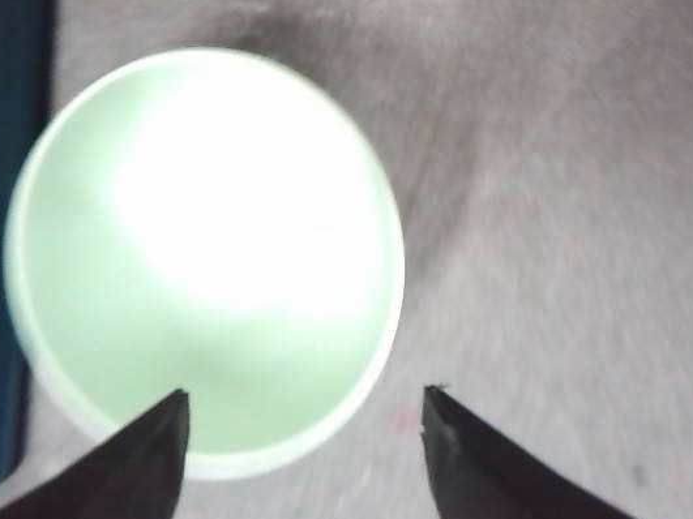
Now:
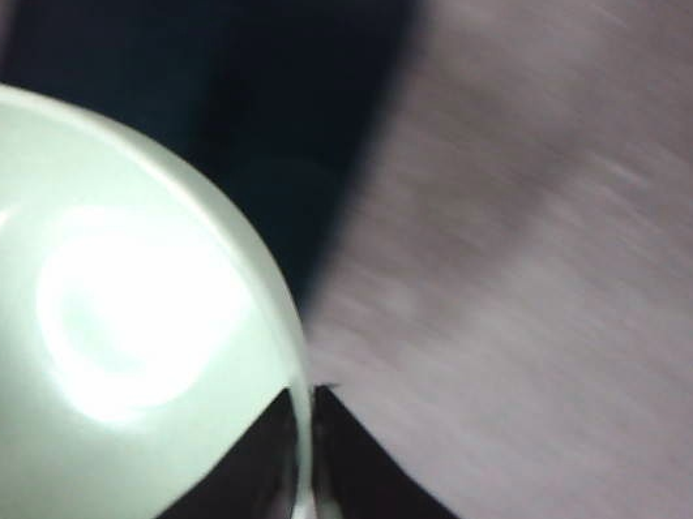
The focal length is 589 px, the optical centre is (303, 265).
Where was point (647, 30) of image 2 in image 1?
out of view
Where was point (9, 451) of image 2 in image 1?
out of view
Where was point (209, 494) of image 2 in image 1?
on the gripper
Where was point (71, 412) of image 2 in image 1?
out of view
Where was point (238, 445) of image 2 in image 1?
on the gripper
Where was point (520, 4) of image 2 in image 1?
out of view
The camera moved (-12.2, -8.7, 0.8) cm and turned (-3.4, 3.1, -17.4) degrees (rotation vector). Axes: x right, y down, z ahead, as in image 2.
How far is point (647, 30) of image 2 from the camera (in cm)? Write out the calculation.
Same point in image 1: out of view, so can't triangulate
Depth by eye ~ 21.2 cm
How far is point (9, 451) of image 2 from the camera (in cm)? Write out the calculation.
Same point in image 1: out of view, so can't triangulate
Depth by eye ~ 16.5 cm
